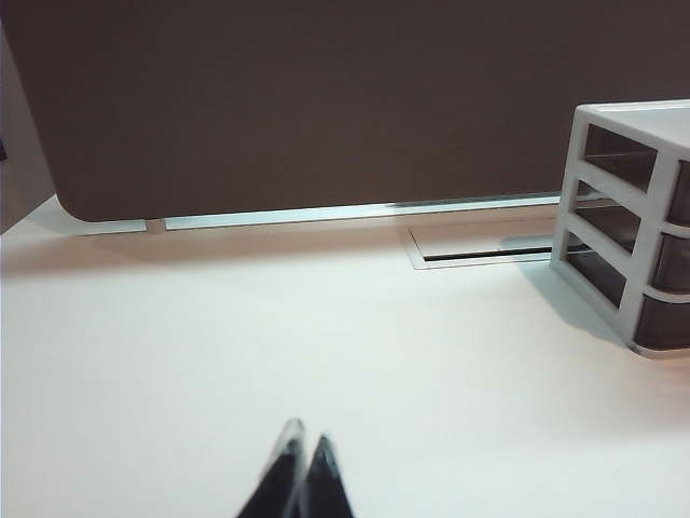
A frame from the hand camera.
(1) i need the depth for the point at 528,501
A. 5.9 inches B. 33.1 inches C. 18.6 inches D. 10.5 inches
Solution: D
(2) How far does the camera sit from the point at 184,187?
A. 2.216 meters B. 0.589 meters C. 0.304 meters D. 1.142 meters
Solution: B
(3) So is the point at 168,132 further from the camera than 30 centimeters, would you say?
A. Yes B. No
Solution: A
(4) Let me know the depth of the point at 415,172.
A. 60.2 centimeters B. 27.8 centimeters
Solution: A
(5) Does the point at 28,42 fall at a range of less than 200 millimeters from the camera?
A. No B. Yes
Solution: A
